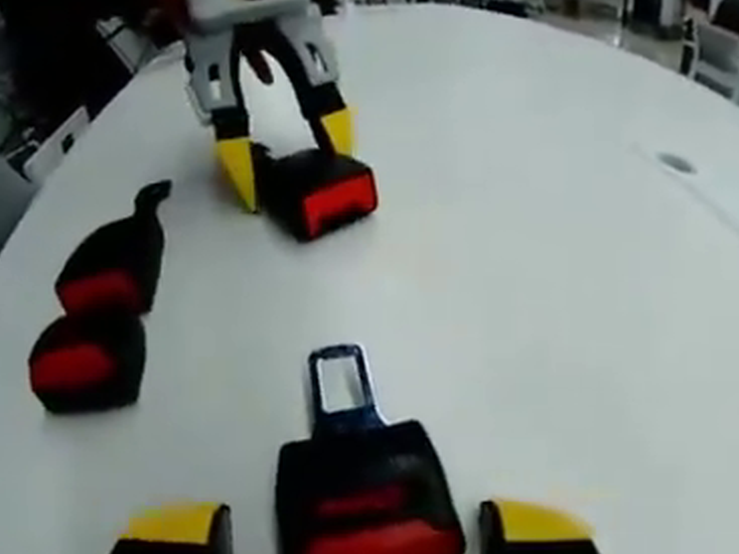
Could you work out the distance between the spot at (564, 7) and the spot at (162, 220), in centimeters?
approximately 628.2 centimeters

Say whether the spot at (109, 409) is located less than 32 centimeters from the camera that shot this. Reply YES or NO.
YES

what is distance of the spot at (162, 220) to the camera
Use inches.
approximately 10.4 inches

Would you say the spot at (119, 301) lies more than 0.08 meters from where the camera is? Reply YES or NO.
YES

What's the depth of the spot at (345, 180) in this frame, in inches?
approximately 8.7 inches

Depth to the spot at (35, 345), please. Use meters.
approximately 0.140 meters

